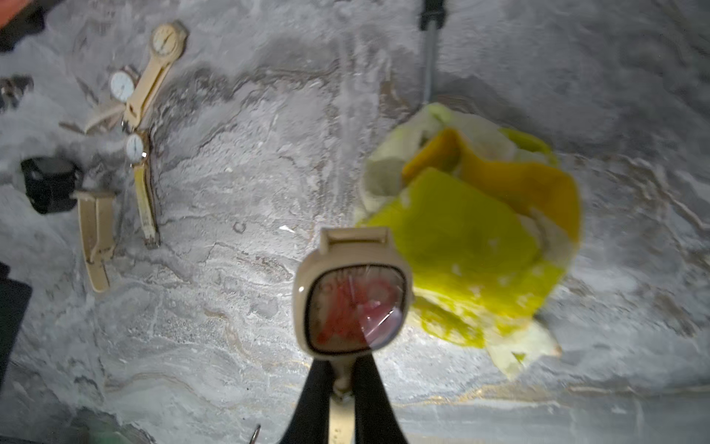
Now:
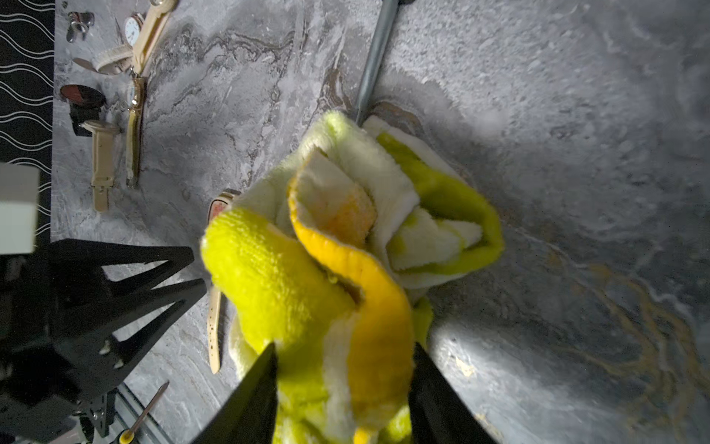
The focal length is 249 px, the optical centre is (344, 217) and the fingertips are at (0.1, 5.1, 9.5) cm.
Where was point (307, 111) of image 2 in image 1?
[369, 117]
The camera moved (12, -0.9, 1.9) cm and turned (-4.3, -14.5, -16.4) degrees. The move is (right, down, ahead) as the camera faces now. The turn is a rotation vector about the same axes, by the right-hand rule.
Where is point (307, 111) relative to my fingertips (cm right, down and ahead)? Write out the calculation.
Same point in image 1: (369, 117)
Lens distortion: small
Corrected for the turn = (369, 117) rotated by (4.3, 14.5, 16.4) degrees = (471, 108)
Parallax in x = 471 − 307 = 164 px
Pixels from centre = 471 − 344 = 127 px
Depth = (focal length × move right − pixels from centre × move ahead) ÷ parallax = (249 × 12 − 127 × 1.9) ÷ 164 = (2988 − 241.3) ÷ 164 = 2746.7 ÷ 164 = 16.7 cm
Right of the camera ≈ -2.4 cm
Down from the camera ≈ -6.7 cm
Offset = (right, down, depth) − fingertips = (-2.4, -6.7, 16.7) − (0.1, 5.1, 9.5) = (-2.5, -11.8, 7.2) cm
Between the fingers? no
